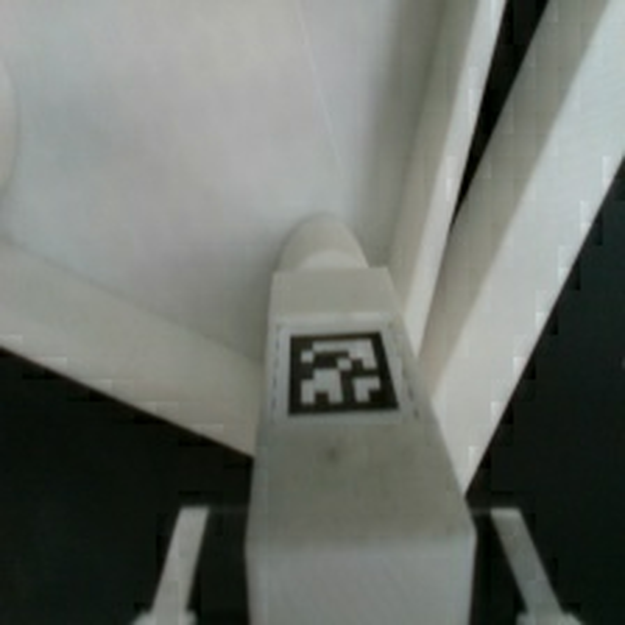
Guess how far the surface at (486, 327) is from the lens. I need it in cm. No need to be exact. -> 13 cm
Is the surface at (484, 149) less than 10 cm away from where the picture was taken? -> No
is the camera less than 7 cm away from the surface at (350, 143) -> No
